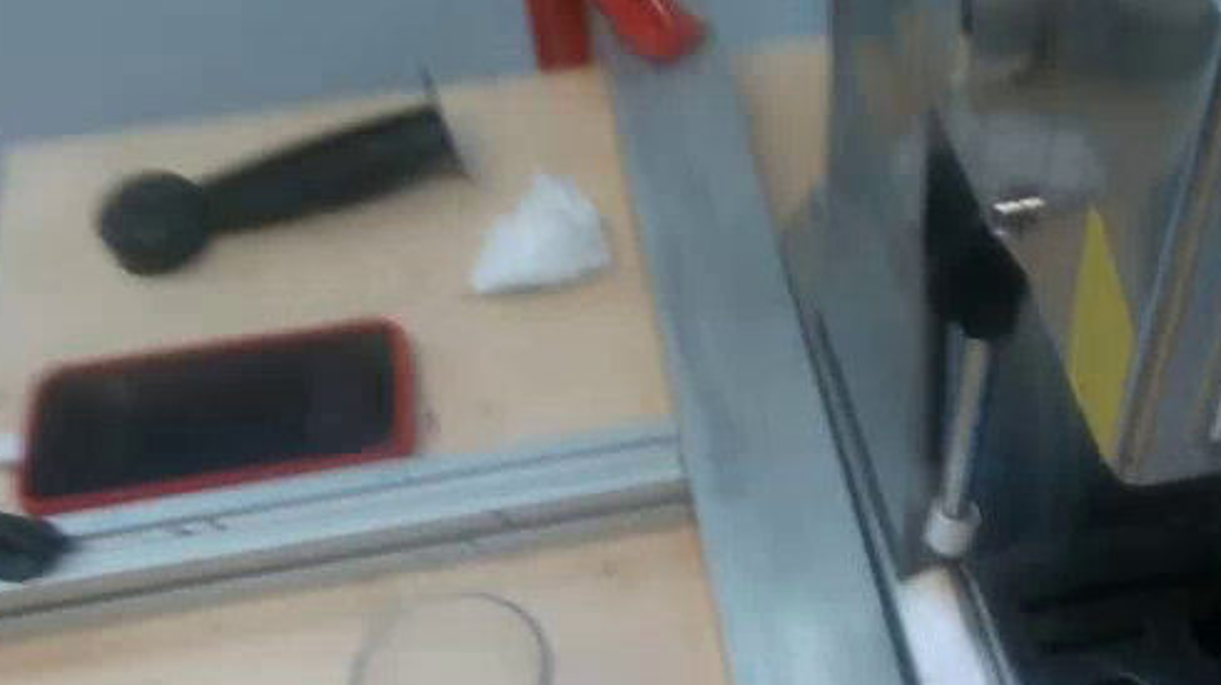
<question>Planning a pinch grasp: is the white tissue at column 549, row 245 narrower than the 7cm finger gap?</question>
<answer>yes</answer>
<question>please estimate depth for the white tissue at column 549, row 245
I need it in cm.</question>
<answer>61.4cm</answer>
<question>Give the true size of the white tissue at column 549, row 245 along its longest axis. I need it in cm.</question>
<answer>5.0cm</answer>
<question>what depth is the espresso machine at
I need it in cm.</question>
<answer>24.4cm</answer>
